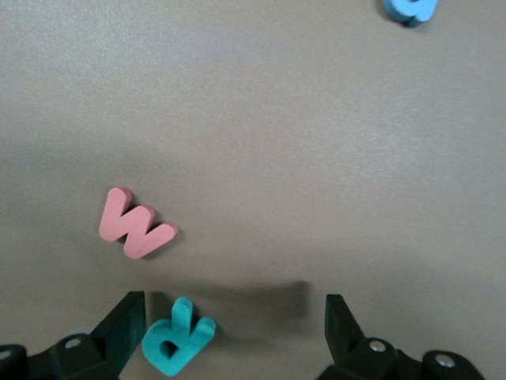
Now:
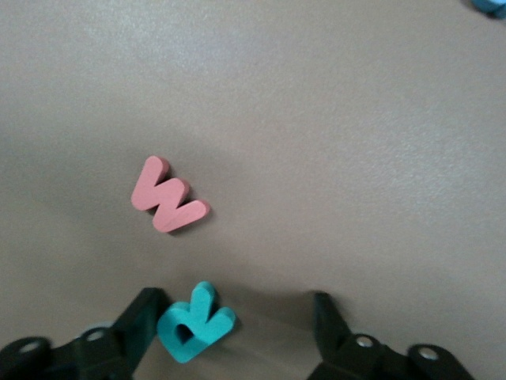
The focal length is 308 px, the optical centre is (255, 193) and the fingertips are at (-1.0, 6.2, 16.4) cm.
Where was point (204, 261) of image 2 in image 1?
[179, 278]
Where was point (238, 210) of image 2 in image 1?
[205, 226]
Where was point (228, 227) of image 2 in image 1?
[197, 243]
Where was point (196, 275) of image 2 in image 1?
[174, 292]
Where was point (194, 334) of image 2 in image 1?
[178, 347]
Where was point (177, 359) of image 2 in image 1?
[166, 374]
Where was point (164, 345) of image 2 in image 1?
[152, 363]
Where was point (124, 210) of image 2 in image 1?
[93, 243]
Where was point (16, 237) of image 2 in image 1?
out of view
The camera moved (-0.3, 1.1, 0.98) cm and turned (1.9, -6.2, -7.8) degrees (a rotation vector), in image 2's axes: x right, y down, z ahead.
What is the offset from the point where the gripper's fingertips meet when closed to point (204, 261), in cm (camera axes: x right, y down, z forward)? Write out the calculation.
In image 1: (179, 278)
Lens distortion: small
With the camera's turn undone = (179, 278) rotated by (-1.9, 6.2, 7.8) degrees = (202, 278)
Disparity in y = 278 - 261 = 17 px
Pixels from centre = 278 - 193 = 85 px
Depth = (focal length * move down - pixels from centre * move ahead) / disparity = (308 * 1.1 - 85 * 0.98) / 17 = (338.8 - 83.3) / 17 = 255.5 / 17 = 15.0 cm
Right of the camera = (x - centre x) * depth / focal length = (204 - 255) * 15.0 / 308 = -2.5 cm
Down from the camera = (y - centre y) * depth / focal length = (261 - 193) * 15.0 / 308 = 3.3 cm
From the fingertips = (right, down, depth) - fingertips = (-2.5, 3.3, 15.0) - (-1.0, 6.2, 16.4) = (-1.5, -2.9, -1.4) cm
Would closing now pinch that exact spot? no
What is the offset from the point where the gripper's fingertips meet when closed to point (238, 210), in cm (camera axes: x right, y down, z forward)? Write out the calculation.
In image 1: (205, 226)
Lens distortion: small
With the camera's turn undone = (205, 226) rotated by (-1.9, 6.2, 7.8) degrees = (234, 231)
Disparity in y = 231 - 210 = 21 px
Pixels from centre = 231 - 193 = 38 px
Depth = (focal length * move down - pixels from centre * move ahead) / disparity = (308 * 1.1 - 38 * 0.98) / 21 = (338.8 - 37.24) / 21 = 301.56 / 21 = 14.4 cm
Right of the camera = (x - centre x) * depth / focal length = (238 - 255) * 14.4 / 308 = -0.8 cm
Down from the camera = (y - centre y) * depth / focal length = (210 - 193) * 14.4 / 308 = 0.8 cm
From the fingertips = (right, down, depth) - fingertips = (-0.8, 0.8, 14.4) - (-1.0, 6.2, 16.4) = (0.2, -5.4, -2.0) cm
Would closing now pinch that exact spot? no
